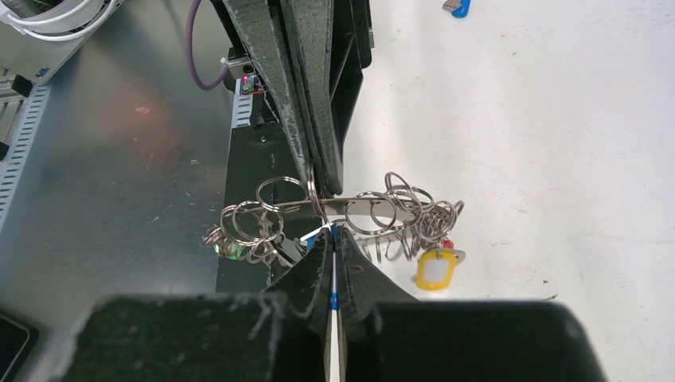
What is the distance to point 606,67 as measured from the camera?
436mm

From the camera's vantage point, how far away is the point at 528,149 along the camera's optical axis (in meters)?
0.409

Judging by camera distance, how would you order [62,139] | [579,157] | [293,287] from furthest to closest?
[62,139], [579,157], [293,287]

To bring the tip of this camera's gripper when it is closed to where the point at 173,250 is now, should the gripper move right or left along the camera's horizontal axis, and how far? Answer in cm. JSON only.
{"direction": "left", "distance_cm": 20.5}

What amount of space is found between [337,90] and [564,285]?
328mm

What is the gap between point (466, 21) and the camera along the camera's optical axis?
499 millimetres

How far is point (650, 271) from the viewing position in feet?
1.112

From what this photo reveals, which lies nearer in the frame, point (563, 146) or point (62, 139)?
point (563, 146)

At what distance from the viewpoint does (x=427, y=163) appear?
0.421 metres

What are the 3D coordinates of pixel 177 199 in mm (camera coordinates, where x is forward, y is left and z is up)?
(457, 215, -7)

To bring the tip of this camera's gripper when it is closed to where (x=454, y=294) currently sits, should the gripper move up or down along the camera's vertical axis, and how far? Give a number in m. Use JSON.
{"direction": "down", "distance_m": 0.088}

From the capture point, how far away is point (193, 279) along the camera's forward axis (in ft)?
1.348

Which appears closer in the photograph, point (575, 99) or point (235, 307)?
point (235, 307)

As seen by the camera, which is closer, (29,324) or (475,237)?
(475,237)

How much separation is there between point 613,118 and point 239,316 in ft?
1.693

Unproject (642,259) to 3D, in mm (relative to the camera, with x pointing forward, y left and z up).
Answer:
(344, -308, -67)

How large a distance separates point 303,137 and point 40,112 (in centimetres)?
64.7

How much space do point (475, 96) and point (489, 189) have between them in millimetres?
133

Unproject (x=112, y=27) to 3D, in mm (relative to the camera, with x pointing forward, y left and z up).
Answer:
(614, 407, 301)

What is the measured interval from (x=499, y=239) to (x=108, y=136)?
561 mm

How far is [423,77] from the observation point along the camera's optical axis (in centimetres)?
47.2

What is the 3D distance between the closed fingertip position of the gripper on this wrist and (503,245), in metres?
0.288

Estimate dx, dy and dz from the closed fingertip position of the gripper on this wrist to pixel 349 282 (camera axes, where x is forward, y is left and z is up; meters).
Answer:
(-0.061, -0.004, -0.005)

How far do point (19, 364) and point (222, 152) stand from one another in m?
0.339

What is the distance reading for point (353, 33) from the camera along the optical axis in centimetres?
16.4

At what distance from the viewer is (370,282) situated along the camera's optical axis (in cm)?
8.6

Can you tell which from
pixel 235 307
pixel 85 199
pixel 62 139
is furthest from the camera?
pixel 62 139
